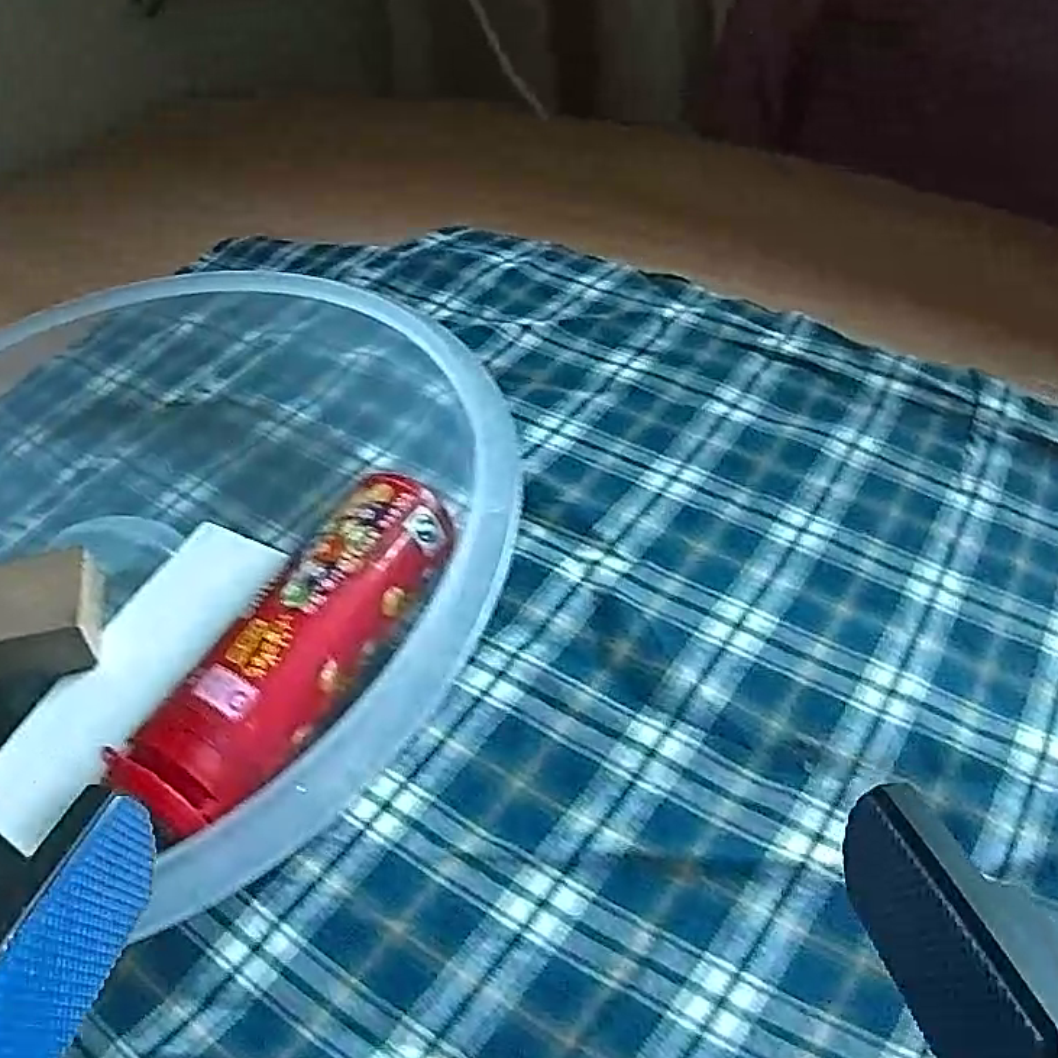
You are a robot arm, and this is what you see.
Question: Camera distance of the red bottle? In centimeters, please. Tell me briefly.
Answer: Measured from the camera, the red bottle is 15.8 cm away.

